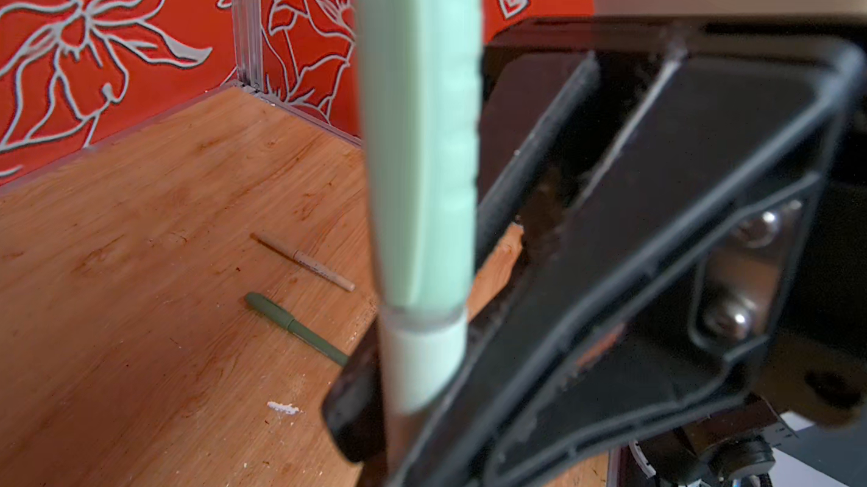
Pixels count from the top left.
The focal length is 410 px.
> how far the dark green pen at (294, 327) from gripper fingers
Measure in mm.
about 357 millimetres
> How far apart sideways are the gripper tips and the tan pen at (305, 262), and in what direction? Measure in mm.
124 millimetres to the left
> Starting from the current fingertip position, how should the arm move in the gripper frame to reach the pale green pen at (422, 363)? Measure in mm.
1 millimetre to the right, then 48 millimetres up, then 24 millimetres back
> Estimate how much forward motion is left before the fingertips draw even with the tan pen at (305, 262). Measure in mm.
about 346 millimetres
